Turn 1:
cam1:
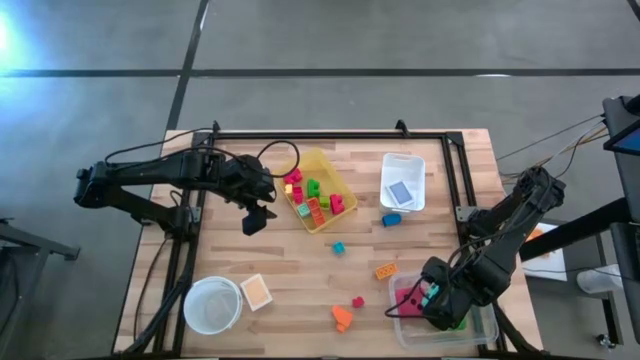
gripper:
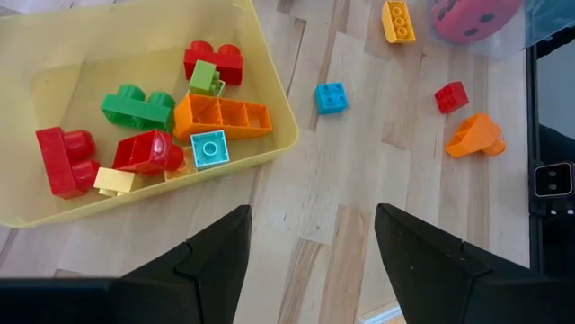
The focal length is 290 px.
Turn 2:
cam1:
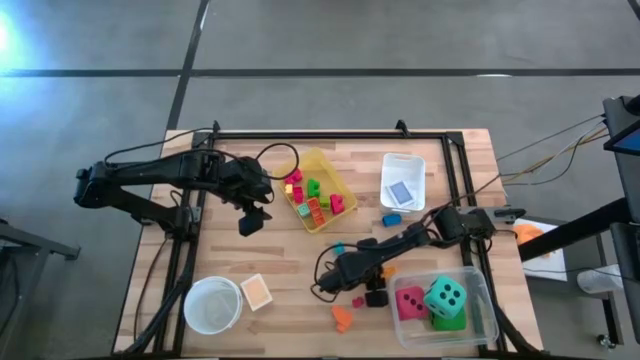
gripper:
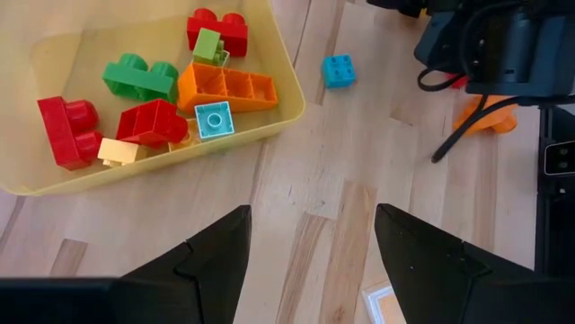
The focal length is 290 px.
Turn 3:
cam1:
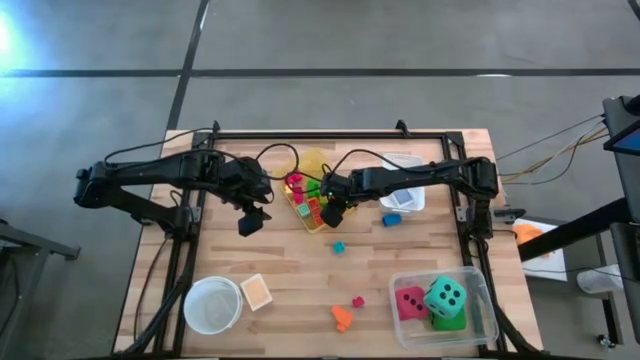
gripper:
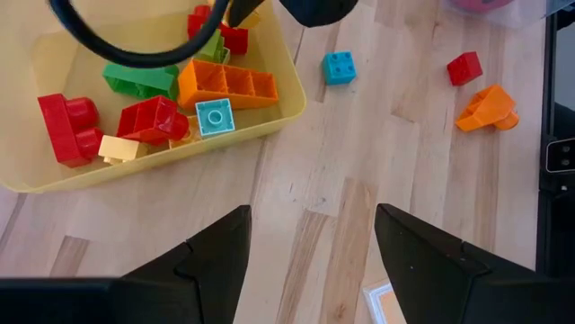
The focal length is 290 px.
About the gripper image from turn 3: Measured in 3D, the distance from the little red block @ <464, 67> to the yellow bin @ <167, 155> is 0.374 meters.
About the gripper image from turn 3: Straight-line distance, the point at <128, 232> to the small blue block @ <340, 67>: 0.292 meters.
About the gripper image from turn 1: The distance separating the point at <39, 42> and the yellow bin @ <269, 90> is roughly 0.232 meters.
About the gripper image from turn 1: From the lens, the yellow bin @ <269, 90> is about 0.337 meters away.
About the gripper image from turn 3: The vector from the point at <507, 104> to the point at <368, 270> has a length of 0.275 meters.
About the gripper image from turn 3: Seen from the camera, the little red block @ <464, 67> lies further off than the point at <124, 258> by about 0.090 meters.
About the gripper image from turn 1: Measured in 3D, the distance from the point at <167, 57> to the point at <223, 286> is 0.343 meters.
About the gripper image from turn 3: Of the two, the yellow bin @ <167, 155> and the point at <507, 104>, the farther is the point at <507, 104>.
